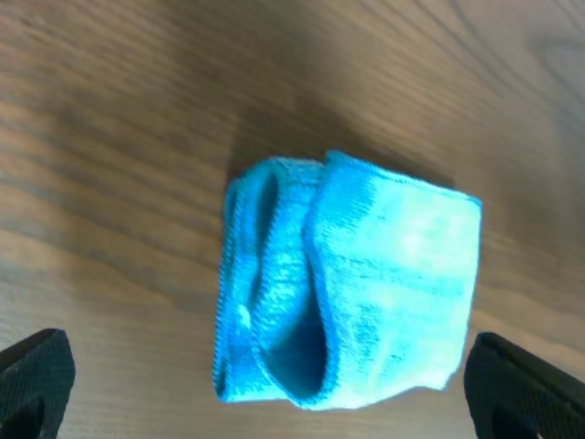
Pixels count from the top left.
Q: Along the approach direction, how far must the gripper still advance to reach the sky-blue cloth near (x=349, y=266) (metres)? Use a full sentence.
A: Along the gripper's pointing direction, the sky-blue cloth near (x=349, y=266) lies ahead of the fingertips by 0.09 m.
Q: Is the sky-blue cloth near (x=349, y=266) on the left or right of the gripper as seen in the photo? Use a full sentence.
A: In the photo, the sky-blue cloth near (x=349, y=266) is found to the right of the gripper.
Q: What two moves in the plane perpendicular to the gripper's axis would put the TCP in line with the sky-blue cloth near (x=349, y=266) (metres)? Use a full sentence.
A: To center the sky-blue cloth near (x=349, y=266) on the tool axis, the gripper moves 0.04 m right and 0.04 m down.
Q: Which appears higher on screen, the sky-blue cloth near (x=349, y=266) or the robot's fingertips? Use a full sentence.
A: The sky-blue cloth near (x=349, y=266) is higher in the photo.
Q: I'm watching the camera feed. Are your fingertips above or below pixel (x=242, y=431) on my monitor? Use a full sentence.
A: The fingertips appear above pixel (x=242, y=431) in the 2D image.
